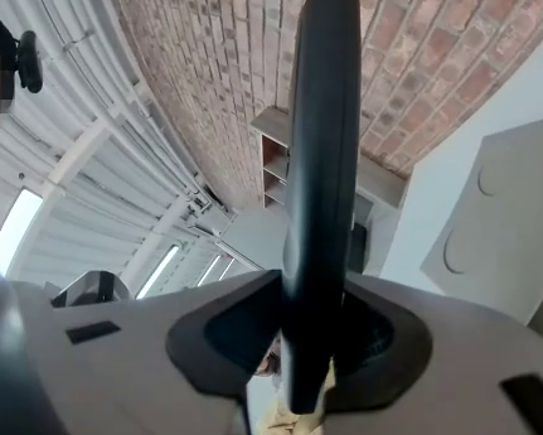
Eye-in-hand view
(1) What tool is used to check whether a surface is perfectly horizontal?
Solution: A spirit level
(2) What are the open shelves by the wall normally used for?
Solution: Storing or displaying things
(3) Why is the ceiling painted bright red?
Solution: It isn't red; it's white.
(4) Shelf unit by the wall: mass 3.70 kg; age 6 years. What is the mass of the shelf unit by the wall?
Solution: 3.70 kg
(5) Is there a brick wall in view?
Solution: Yes, a brick wall can be seen.
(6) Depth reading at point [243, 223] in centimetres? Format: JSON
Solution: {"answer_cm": 182}
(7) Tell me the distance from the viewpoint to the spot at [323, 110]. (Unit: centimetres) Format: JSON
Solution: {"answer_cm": 6}
